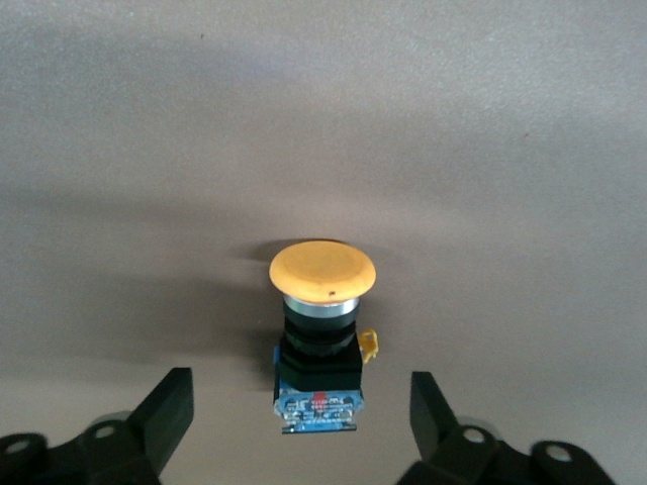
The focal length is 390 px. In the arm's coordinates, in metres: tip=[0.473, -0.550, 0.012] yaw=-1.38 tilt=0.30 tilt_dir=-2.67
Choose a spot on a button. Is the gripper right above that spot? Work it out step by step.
Button: pixel (321, 299)
Spot straight below the gripper: (302, 394)
Error right in the picture ≈ 0.008 m
Error up in the picture ≈ 0.057 m
Picture right, in the arm's axes = (cos(yaw), sin(yaw)) = (cos(-1.38), sin(-1.38)) = (0.190, -0.982)
Picture up, in the arm's axes = (-sin(yaw), cos(yaw)) = (0.982, 0.190)
Move = error right × picture right + error up × picture up = 0.008 × (0.190, -0.982) + 0.057 × (0.982, 0.190) = (0.057, 0.003) m
Goal = tip + move = (0.473, -0.550) + (0.057, 0.003) = (0.530, -0.547) m
Distance to move = √(0.057² + 0.003²) = 0.057 m
Lined up (within 0.02 m)? 0.057 ≥ 0.02, so no
